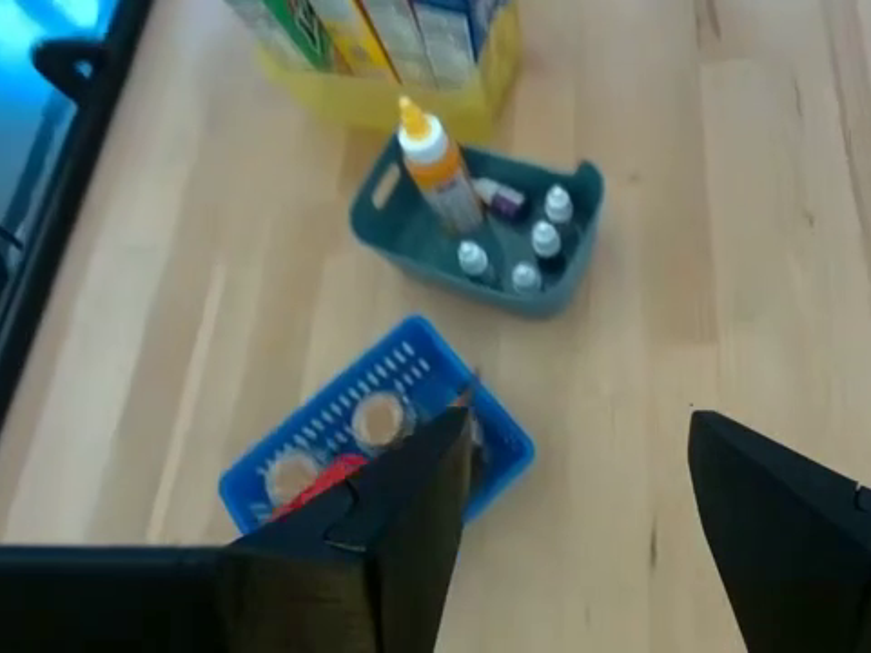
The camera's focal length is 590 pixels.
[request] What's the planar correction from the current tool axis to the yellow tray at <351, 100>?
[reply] 0.145 meters to the left, 0.070 meters up
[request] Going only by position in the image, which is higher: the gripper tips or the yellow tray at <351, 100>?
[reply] the yellow tray at <351, 100>
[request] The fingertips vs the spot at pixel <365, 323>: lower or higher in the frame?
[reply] lower
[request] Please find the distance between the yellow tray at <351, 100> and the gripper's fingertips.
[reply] 0.419 meters
